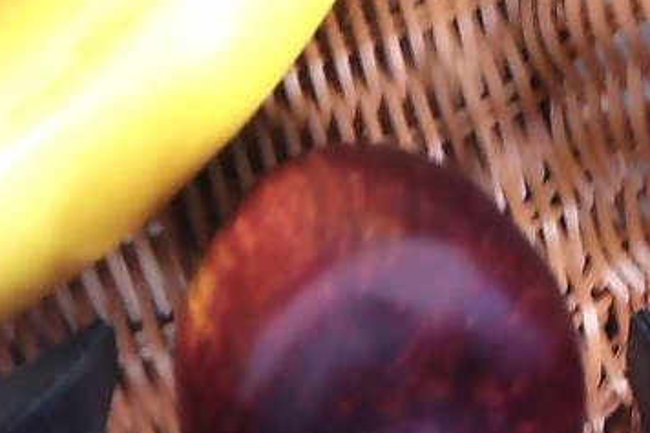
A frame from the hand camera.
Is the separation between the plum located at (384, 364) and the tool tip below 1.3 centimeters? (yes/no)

No

